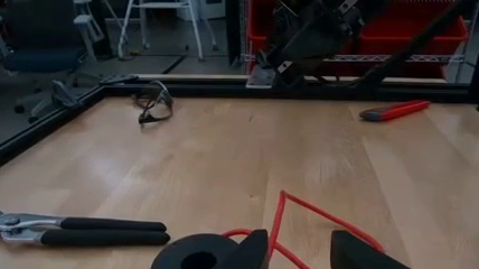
Along the gripper's forward direction, how far do the fingertips have left to the small black spool at 195,253? Measure in centimeters.
13.5 cm

What left-right and up-down translation of the end effector aligns it with the small black spool at 195,253, leaving depth alone? Measure in centimeters.
Left by 6.4 cm, down by 8.2 cm

